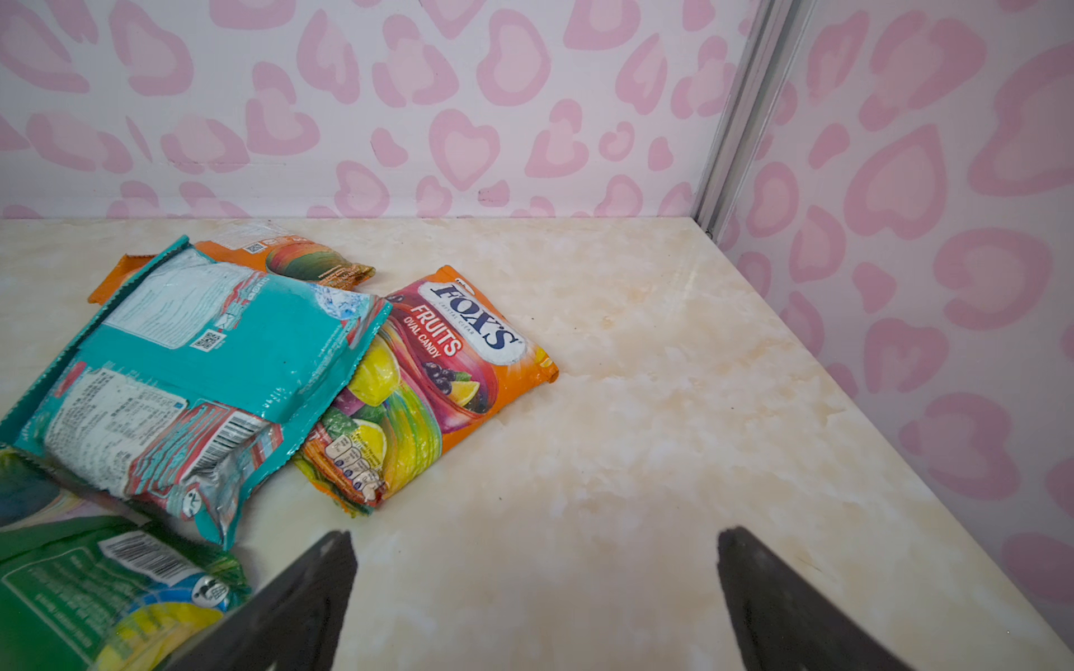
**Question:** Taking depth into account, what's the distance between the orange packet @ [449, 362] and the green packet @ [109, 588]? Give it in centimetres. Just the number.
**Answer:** 15.6

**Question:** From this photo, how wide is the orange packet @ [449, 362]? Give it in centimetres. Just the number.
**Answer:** 7.7

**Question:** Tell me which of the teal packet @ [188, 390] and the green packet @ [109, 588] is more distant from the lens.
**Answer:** teal packet

